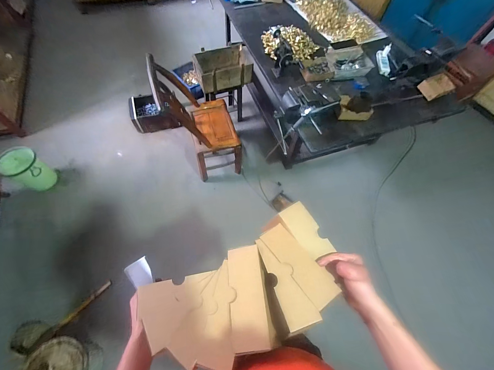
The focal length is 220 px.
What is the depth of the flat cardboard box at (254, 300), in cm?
37.8
